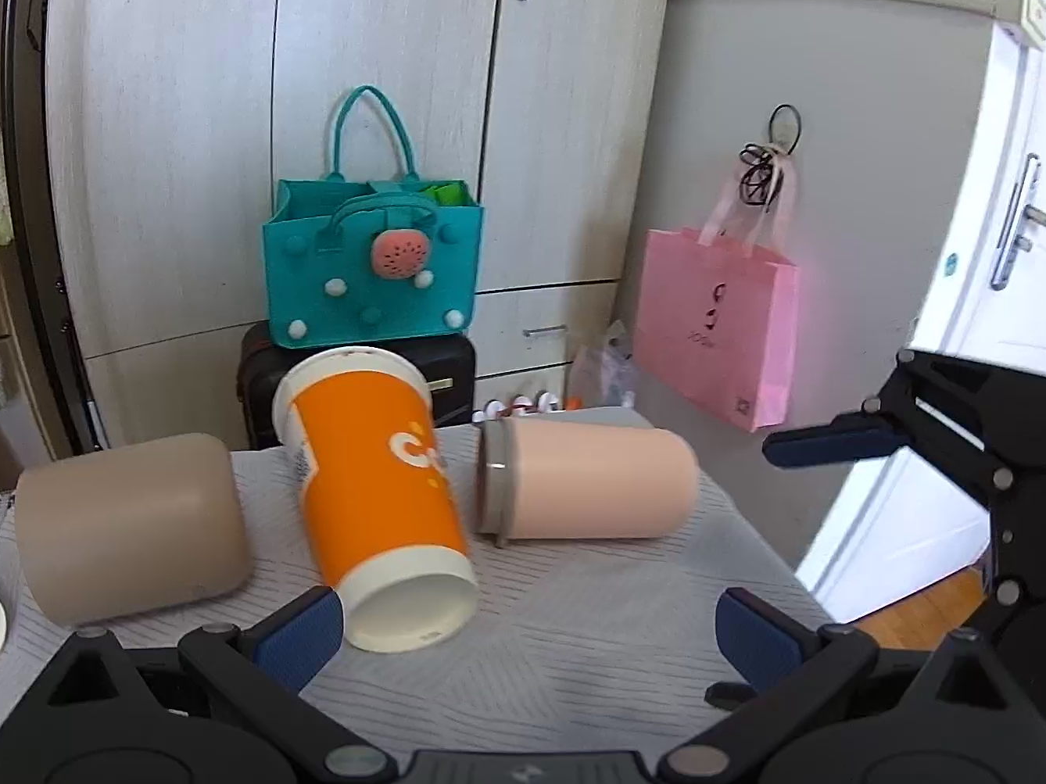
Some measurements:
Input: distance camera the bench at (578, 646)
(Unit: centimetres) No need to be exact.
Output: around 26 cm
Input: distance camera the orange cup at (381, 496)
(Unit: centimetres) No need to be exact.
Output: around 23 cm
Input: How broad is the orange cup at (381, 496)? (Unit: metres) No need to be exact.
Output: around 0.07 m
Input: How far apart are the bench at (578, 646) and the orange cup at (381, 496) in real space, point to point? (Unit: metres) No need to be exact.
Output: around 0.11 m
